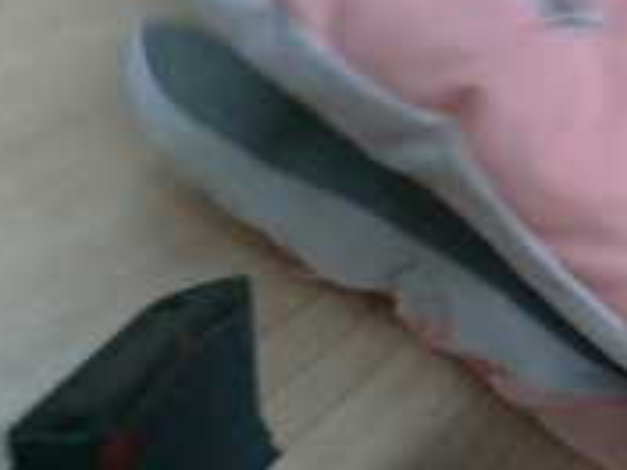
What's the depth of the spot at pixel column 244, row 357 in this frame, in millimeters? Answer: Somewhere near 97mm.
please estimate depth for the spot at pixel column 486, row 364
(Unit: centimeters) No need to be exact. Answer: 14cm, roughly.
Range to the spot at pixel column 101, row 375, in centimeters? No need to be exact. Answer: It's roughly 8cm from the lens.
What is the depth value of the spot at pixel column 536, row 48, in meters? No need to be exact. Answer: That's 0.10m.
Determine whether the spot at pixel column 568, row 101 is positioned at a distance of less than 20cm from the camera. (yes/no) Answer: yes
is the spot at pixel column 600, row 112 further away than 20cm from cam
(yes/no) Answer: no
